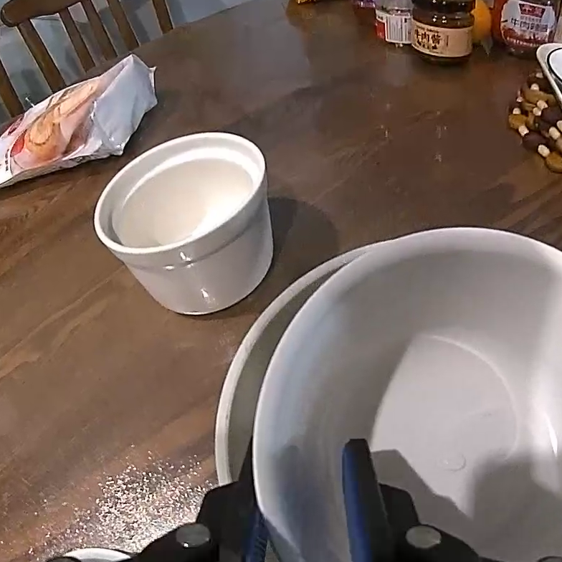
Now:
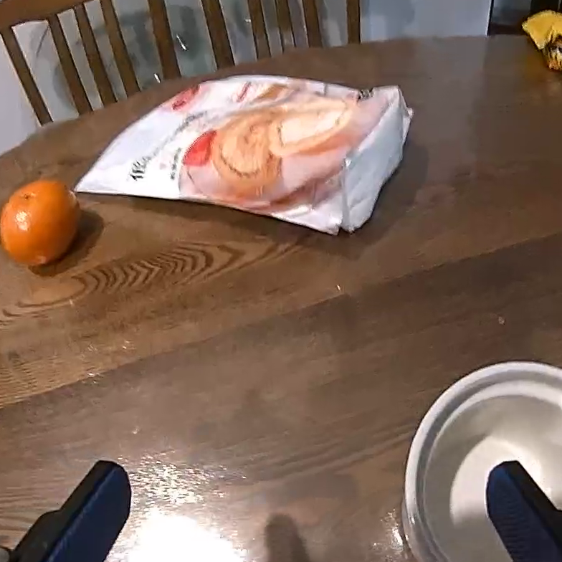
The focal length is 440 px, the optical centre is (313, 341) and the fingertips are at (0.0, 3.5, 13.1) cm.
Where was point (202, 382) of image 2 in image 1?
[33, 271]
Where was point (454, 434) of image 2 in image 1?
[142, 208]
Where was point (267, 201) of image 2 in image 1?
[60, 154]
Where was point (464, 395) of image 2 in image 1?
[133, 181]
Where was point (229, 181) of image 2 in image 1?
[36, 153]
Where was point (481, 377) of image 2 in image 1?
[141, 164]
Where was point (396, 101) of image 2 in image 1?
[131, 61]
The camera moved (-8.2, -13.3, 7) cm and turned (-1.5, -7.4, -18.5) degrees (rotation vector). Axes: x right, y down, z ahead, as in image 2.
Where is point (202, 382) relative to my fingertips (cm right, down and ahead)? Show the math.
Same point in image 1: (33, 271)
Lens distortion: too large to triangulate
Estimated depth ≈ 21.5 cm
Right of the camera ≈ -5.6 cm
Down from the camera ≈ 2.1 cm
From the fingertips = (right, down, depth) - fingertips = (-5.6, 2.1, 21.5) - (0.0, 3.5, 13.1) = (-5.6, -1.4, 8.4) cm
Between the fingers? no
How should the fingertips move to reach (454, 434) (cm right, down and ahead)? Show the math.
Same point in image 1: (142, 208)
Lens distortion: too large to triangulate
Estimated depth ≈ 14.9 cm
Right of the camera ≈ 5.0 cm
Down from the camera ≈ 3.3 cm
From the fingertips = (right, down, depth) - fingertips = (5.0, 3.3, 14.9) - (0.0, 3.5, 13.1) = (5.0, -0.2, 1.8) cm
Between the fingers? no
